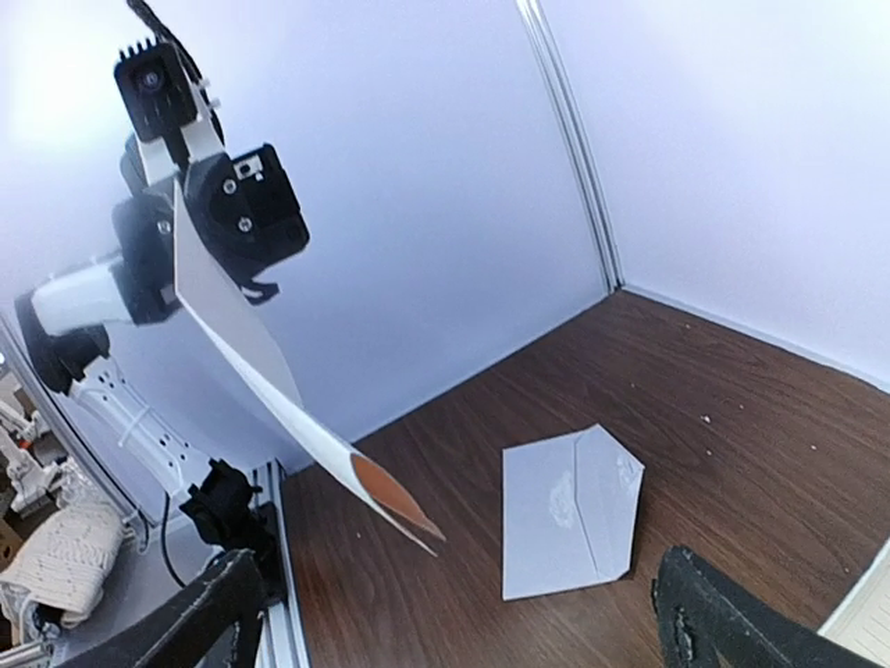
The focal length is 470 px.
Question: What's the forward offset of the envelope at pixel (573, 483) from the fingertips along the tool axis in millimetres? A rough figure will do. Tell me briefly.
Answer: 330 mm or so.

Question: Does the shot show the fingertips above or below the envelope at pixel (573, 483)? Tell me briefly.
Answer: The fingertips appear below the envelope at pixel (573, 483) in the shot.

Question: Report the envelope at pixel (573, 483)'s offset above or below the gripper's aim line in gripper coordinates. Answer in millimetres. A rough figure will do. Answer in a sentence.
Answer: It's 272 mm down in the gripper's frame.

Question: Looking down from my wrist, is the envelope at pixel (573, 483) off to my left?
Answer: no

